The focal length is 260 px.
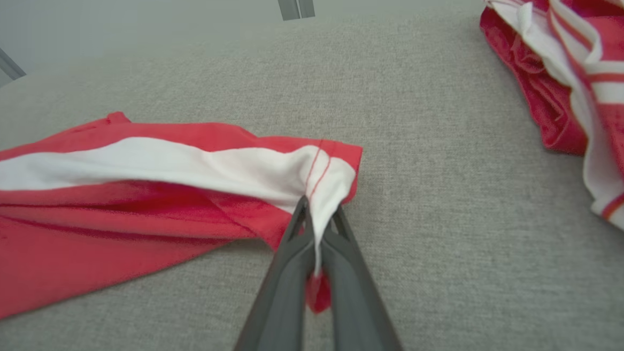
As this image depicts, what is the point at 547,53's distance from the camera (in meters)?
0.13

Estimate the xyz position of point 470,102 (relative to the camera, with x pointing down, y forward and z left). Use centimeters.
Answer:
(-4.3, 15.5, -9.3)

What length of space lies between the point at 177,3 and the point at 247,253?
71.4cm

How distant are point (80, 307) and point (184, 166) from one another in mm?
90

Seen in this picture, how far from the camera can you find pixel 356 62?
20.5cm

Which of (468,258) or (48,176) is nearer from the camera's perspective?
(468,258)

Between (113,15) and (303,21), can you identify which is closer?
(303,21)

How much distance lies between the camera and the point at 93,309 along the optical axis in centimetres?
12.0

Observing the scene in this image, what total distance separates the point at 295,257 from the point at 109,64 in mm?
389

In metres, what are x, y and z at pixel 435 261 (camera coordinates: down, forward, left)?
(0.035, 0.105, -0.049)

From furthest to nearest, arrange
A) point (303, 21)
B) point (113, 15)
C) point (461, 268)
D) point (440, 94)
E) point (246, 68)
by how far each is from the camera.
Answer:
point (113, 15) → point (303, 21) → point (246, 68) → point (440, 94) → point (461, 268)

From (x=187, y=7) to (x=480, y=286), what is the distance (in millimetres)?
762

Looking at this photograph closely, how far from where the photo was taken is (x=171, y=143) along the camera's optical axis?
12.4cm

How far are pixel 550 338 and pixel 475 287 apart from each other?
26 millimetres

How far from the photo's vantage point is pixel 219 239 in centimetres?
12.4

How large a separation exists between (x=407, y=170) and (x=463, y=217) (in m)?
0.03

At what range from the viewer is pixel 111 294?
0.402 feet

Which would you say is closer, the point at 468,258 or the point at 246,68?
the point at 468,258

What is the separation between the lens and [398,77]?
0.597 ft

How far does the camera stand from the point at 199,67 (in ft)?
0.82

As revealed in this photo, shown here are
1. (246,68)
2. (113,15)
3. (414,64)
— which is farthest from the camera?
(113,15)

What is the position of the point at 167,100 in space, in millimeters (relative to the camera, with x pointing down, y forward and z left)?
(-63, 219, 122)

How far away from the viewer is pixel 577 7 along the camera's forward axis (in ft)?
0.51
